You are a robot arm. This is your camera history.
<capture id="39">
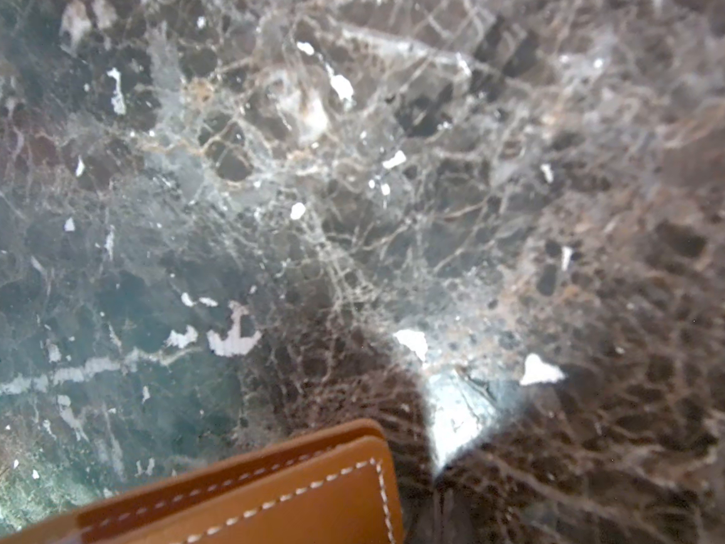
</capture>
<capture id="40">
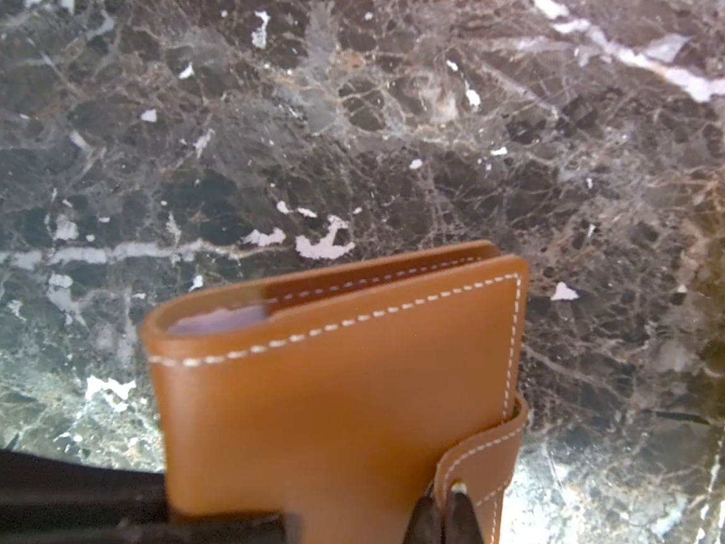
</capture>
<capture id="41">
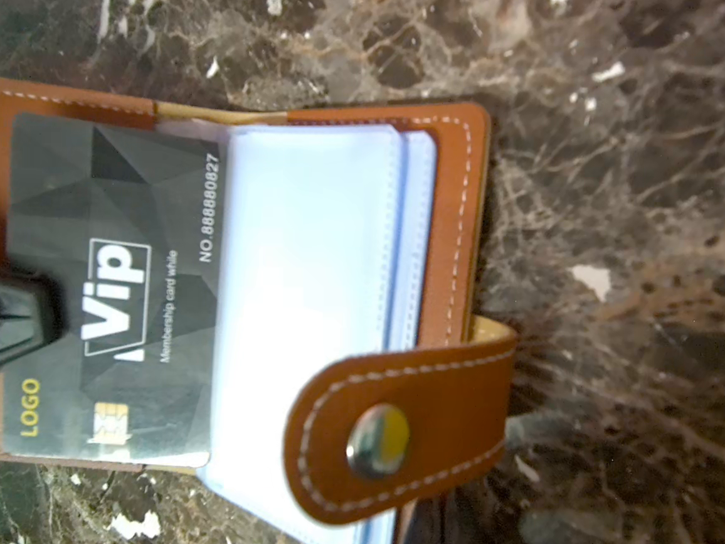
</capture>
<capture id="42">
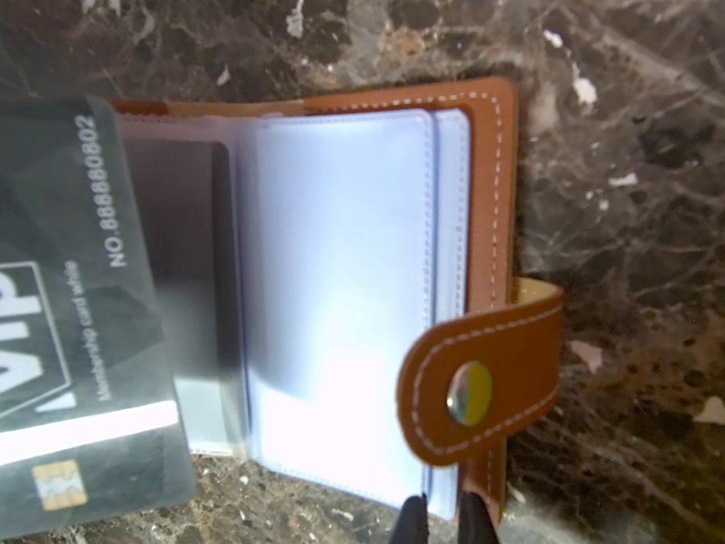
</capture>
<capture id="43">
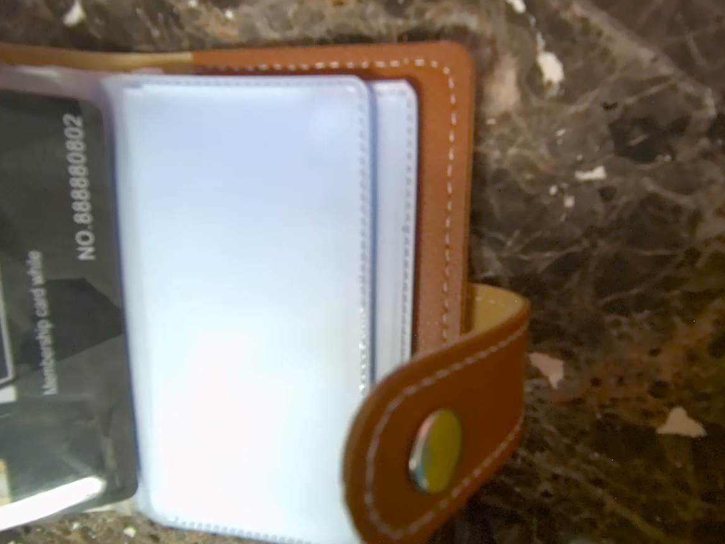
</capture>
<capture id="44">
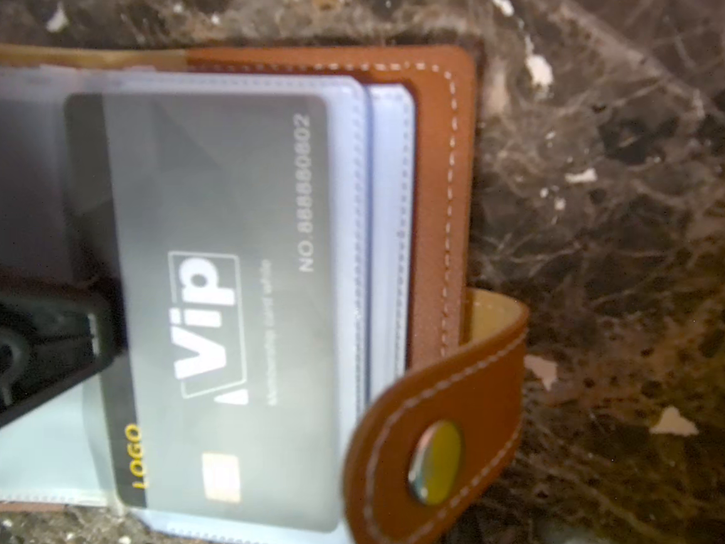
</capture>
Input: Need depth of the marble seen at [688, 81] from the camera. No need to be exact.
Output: 65 millimeters.
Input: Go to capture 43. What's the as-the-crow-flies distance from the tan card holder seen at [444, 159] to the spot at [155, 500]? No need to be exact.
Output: 101 millimeters.
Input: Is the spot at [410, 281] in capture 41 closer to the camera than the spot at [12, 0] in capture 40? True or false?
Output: True.
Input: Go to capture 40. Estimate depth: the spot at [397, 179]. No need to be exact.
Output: 149 millimeters.
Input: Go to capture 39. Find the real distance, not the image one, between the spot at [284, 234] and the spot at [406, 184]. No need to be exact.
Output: 36 millimeters.
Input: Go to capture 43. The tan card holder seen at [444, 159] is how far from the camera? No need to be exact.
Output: 77 millimeters.
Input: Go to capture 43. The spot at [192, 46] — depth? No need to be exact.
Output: 99 millimeters.
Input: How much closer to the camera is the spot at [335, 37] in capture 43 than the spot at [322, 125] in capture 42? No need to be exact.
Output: 23 millimeters.
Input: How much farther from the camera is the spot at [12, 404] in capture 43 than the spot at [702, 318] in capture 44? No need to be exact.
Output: 29 millimeters.
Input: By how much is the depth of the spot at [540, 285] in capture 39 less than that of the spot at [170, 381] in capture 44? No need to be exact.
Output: 25 millimeters.
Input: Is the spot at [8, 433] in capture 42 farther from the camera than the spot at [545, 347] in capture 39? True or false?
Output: True.
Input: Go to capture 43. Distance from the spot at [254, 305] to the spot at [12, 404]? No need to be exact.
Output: 52 millimeters.
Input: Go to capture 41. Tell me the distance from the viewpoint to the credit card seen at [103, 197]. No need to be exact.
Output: 125 millimeters.
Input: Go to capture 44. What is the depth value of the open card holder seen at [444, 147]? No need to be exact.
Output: 76 millimeters.
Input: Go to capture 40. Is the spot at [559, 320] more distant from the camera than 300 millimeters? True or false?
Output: False.
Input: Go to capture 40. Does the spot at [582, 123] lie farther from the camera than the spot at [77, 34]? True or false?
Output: False.
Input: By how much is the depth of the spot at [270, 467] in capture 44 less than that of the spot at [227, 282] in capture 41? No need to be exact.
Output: 24 millimeters.
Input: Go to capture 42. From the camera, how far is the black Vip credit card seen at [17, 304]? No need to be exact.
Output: 99 millimeters.
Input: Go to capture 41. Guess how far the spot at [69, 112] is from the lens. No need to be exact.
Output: 128 millimeters.
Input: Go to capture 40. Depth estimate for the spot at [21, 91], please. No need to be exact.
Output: 187 millimeters.
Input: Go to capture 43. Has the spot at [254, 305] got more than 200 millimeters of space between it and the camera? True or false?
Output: False.
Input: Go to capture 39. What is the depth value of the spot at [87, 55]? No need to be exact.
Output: 145 millimeters.
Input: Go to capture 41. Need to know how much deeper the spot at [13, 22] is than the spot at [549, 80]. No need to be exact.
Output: 142 millimeters.
